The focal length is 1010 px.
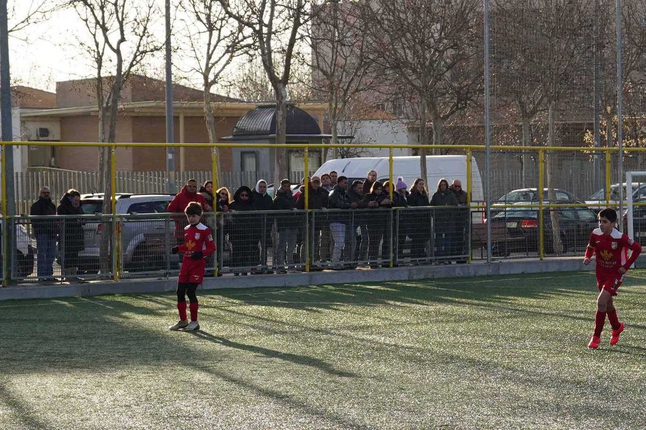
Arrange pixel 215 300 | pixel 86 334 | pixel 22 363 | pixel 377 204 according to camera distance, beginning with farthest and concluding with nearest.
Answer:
1. pixel 377 204
2. pixel 215 300
3. pixel 86 334
4. pixel 22 363

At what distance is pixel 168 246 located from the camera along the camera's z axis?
16.7m

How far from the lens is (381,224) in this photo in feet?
61.7

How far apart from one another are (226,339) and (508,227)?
10.4m

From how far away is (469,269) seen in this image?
19422 mm

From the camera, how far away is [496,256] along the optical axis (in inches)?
795

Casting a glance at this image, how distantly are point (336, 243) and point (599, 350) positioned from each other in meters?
8.34

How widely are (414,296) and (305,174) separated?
334 centimetres

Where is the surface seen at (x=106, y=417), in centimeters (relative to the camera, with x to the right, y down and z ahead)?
(-157, 147, 738)

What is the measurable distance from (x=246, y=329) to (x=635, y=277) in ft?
30.1

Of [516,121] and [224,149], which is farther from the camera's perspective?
[224,149]

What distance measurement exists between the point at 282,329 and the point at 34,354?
10.2ft

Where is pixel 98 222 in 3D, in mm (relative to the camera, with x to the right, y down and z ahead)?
(-3574, 113, 16172)

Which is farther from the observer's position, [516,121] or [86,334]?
[516,121]

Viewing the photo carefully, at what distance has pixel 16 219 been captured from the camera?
15.5 metres

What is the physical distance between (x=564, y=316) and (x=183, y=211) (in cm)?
649

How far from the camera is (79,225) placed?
15977 mm

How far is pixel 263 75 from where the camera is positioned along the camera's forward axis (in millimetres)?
57938

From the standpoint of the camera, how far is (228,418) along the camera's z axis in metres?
7.39

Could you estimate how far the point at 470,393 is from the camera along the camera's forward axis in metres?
8.33

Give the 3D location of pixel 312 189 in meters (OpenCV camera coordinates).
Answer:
(-0.19, -0.45, 18.14)

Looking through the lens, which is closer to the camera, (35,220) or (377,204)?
(35,220)

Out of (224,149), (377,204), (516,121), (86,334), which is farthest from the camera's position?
(224,149)
